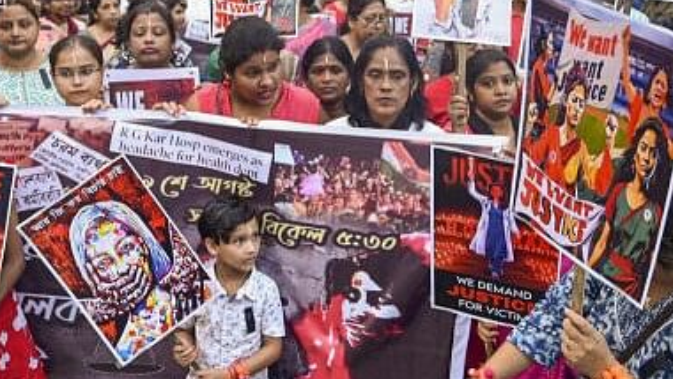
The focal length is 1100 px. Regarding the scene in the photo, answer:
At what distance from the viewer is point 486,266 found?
341 cm

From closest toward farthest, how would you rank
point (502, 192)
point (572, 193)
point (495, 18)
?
point (572, 193), point (502, 192), point (495, 18)

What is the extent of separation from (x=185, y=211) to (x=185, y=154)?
196mm

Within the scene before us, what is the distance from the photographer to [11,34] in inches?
213

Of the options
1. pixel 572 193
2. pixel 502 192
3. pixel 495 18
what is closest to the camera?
pixel 572 193

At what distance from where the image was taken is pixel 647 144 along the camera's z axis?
220 centimetres

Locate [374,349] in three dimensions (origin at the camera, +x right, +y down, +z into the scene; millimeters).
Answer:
(125, 531, 3693)

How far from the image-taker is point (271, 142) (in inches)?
146

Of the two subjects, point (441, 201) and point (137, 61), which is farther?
point (137, 61)

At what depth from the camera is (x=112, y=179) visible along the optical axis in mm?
3519

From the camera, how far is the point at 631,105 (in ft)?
7.33

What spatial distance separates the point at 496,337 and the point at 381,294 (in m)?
0.39

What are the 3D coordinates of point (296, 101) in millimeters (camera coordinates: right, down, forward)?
(-158, -348, 4366)

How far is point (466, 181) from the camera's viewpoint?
134 inches

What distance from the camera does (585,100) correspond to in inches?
92.5

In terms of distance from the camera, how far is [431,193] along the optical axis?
347cm

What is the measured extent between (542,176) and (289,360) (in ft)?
5.03

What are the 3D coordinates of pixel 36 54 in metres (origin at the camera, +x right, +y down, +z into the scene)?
(-1.54, -0.69, 5.58)

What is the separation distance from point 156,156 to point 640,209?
1.97m

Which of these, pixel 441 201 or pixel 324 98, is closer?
pixel 441 201

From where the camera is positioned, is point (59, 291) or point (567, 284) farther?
point (59, 291)

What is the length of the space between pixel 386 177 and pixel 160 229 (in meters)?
0.76

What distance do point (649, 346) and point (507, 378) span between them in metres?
0.48
